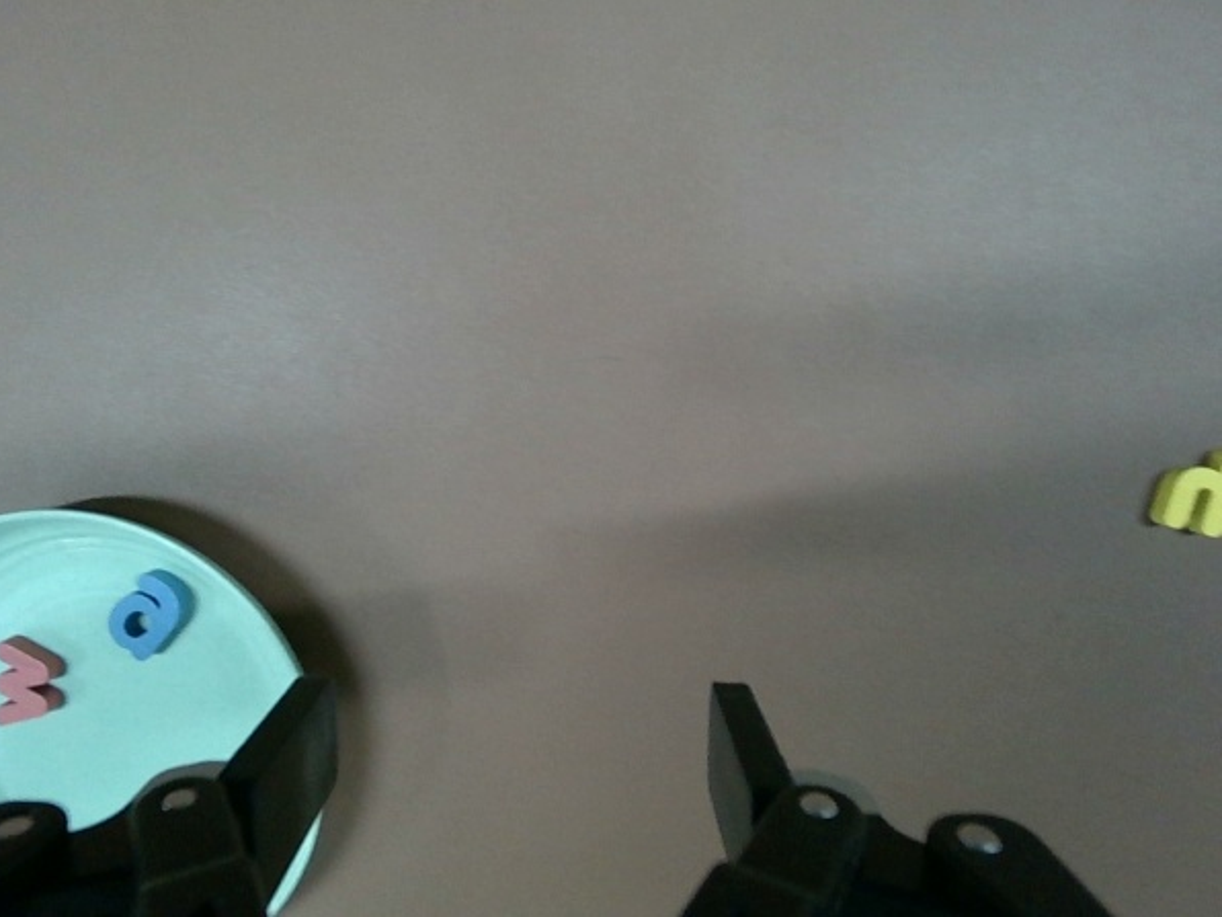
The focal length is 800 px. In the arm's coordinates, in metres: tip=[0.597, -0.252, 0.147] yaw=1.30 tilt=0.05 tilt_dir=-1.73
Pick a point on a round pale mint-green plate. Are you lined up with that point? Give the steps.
Round pale mint-green plate: pixel (44, 577)
Spot straight below the gripper: (564, 553)
Offset right in the picture ≈ -0.213 m
Offset up in the picture ≈ -0.007 m
Picture right, in the arm's axes = (cos(yaw), sin(yaw)) = (cos(1.30), sin(1.30)) = (0.267, 0.964)
Picture up, in the arm's axes = (-sin(yaw), cos(yaw)) = (-0.964, 0.267)
Move = offset right × picture right + offset up × picture up = -0.213 × (0.267, 0.964) + (-0.007) × (-0.964, 0.267) = (-0.050, -0.207) m
Goal = tip + move = (0.597, -0.252) + (-0.050, -0.207) = (0.547, -0.459) m
Length of the move = √((-0.050)² + (-0.207)²) = 0.213 m
Lined up (within 0.02 m)? 0.213 ≥ 0.02, so no
